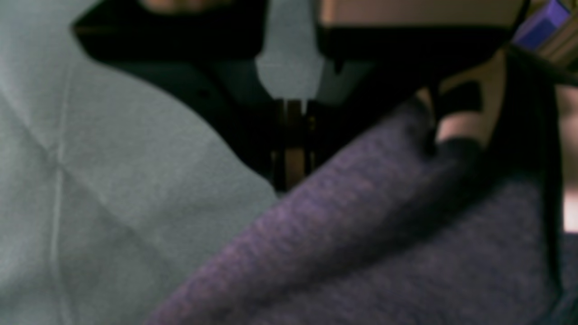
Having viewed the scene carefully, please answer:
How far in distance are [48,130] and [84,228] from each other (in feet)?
0.201

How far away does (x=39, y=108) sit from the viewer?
13.9 centimetres

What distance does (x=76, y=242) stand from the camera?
0.121 m

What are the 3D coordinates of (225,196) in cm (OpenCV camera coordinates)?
(-3.2, 1.7, 12.2)

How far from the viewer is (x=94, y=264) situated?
0.388 ft

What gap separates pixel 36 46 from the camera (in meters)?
0.151

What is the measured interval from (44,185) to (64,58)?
77 millimetres

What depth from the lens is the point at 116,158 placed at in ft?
0.426

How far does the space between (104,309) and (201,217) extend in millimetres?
60

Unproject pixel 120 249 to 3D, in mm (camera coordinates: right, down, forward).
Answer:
(-81, 42, 119)

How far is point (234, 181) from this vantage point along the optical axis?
0.123 metres

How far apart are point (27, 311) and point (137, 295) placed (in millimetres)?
62

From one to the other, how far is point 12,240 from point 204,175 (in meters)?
0.108

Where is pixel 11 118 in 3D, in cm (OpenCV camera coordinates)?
(-16.4, -2.6, 13.9)

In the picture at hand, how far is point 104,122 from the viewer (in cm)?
13.5

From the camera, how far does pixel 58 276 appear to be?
0.118m

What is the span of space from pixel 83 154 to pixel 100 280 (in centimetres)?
6.5

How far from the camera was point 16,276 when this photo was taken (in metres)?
0.119
